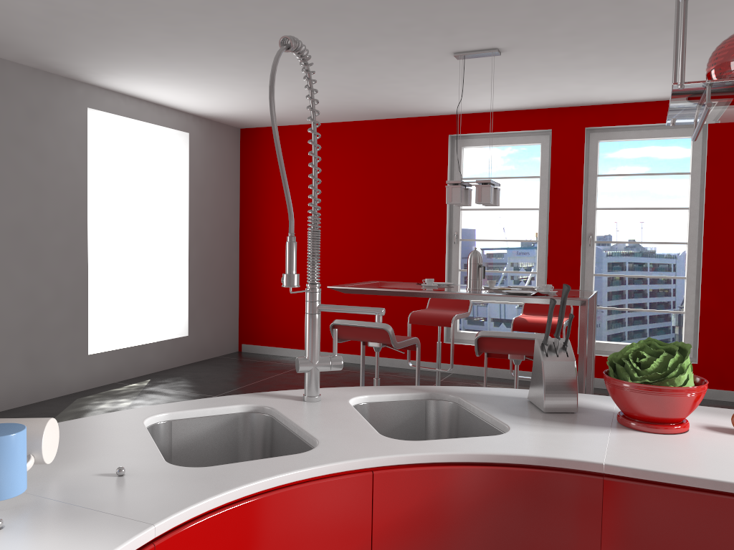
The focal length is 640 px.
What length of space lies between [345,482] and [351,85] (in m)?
4.48

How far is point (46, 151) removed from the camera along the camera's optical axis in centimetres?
500

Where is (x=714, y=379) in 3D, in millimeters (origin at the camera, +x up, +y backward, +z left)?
(-903, -5504, -3007)

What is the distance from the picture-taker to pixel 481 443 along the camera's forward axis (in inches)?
53.3

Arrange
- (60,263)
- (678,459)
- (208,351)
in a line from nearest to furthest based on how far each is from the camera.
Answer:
(678,459), (60,263), (208,351)

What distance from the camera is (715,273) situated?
17.9 ft

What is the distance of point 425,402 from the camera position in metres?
1.81

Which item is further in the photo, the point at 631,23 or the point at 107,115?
the point at 107,115

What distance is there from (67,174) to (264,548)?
483 cm

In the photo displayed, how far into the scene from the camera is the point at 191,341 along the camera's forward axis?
6693 mm

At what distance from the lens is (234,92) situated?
18.3 feet

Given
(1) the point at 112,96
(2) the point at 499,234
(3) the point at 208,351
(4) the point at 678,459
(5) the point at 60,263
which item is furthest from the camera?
(3) the point at 208,351

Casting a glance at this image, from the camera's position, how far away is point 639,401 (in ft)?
4.73

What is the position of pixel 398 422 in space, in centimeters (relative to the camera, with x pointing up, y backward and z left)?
(-41, -179, -9)

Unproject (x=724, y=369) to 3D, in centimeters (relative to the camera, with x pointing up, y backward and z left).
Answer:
(-81, -547, -308)

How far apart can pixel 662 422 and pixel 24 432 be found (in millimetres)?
1301

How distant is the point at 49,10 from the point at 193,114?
2932 mm

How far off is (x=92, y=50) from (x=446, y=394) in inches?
152

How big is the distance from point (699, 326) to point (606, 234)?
113 cm

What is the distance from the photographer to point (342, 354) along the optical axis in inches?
272

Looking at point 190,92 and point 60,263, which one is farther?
point 190,92

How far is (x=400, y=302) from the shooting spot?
6.64 meters
